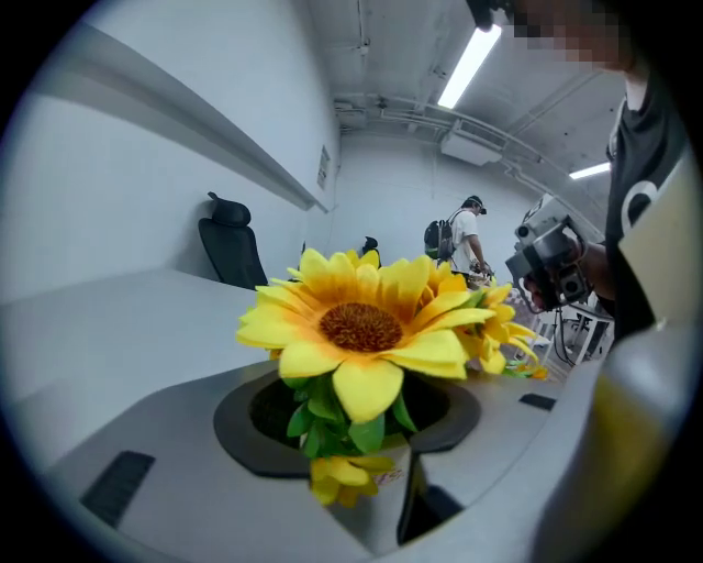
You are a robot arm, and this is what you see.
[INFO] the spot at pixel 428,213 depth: 2.6 m.
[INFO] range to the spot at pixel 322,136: 1.7 m.
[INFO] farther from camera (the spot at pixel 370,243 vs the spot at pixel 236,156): The spot at pixel 370,243.
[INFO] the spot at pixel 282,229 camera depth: 1.6 m.
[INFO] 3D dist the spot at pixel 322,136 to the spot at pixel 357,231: 1.5 m.
